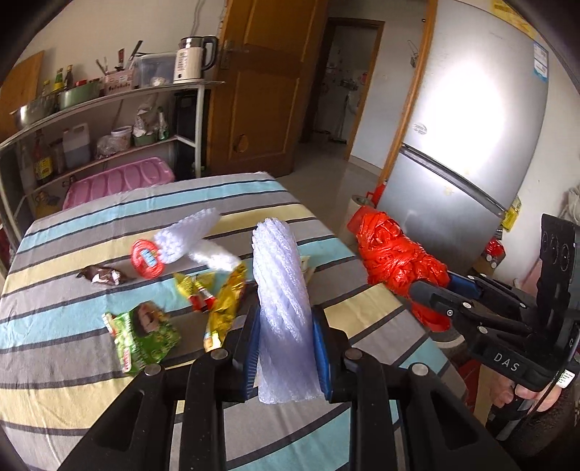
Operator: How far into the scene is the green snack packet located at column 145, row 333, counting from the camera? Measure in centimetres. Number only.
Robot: 15.1
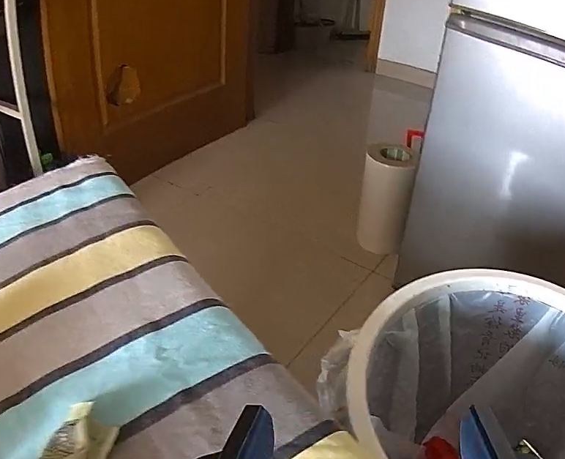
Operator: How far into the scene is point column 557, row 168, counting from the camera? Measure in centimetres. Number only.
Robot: 59.5
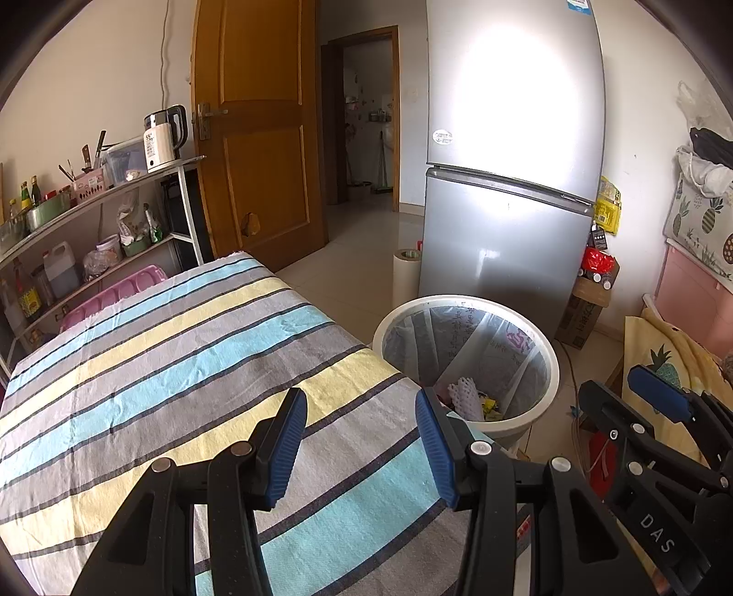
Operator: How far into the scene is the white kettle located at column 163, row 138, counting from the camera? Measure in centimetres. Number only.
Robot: 64.3
